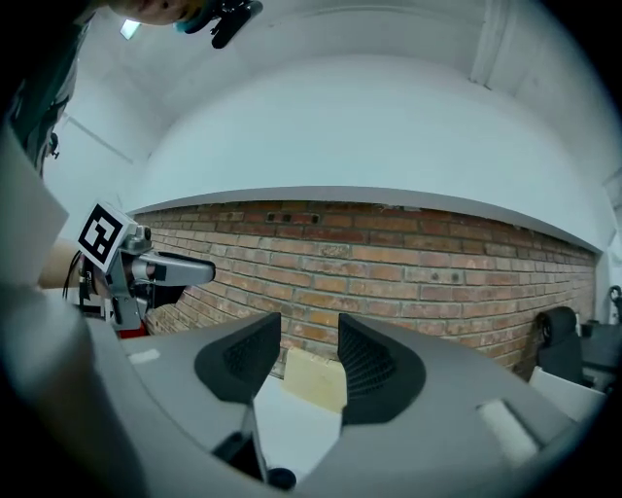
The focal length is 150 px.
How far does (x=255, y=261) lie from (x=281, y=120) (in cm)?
66.9

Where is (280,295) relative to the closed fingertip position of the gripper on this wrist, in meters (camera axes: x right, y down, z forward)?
(-0.104, 0.138, 0.416)

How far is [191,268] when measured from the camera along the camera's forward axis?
0.502ft

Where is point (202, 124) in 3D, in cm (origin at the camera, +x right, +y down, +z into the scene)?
(-88.9, -98.1, 85.0)

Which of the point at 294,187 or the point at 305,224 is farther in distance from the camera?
the point at 305,224

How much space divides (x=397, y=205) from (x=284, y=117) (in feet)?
2.160

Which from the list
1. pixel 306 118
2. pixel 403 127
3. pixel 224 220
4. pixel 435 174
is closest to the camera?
pixel 435 174

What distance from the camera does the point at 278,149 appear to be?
51.7 centimetres

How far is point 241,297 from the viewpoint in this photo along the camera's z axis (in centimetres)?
55.8

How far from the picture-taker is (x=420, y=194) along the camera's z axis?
0.363m

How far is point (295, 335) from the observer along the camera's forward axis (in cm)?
47.2

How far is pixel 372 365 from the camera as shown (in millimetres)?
56

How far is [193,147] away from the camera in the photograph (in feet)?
2.506

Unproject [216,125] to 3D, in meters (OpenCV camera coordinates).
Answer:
(-0.656, -0.822, 0.757)

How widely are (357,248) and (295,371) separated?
0.458 m

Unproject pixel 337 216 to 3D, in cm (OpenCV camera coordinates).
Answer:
(10.3, -10.3, 54.3)

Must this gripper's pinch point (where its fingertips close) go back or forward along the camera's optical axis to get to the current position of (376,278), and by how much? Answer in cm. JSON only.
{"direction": "forward", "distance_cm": 35.2}

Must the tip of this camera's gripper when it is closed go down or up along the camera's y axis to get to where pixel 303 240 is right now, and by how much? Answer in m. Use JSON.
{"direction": "up", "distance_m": 0.064}

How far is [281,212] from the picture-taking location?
0.609m

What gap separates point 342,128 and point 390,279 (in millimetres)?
576

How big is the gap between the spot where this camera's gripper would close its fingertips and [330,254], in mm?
417

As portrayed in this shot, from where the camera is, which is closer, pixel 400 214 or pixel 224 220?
pixel 400 214

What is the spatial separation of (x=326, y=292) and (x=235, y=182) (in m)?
0.544

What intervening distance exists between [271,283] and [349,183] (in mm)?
443

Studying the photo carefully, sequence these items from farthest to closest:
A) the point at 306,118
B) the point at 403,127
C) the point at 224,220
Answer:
the point at 224,220, the point at 306,118, the point at 403,127

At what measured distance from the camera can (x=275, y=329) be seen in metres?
0.089

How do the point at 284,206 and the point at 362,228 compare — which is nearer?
the point at 362,228
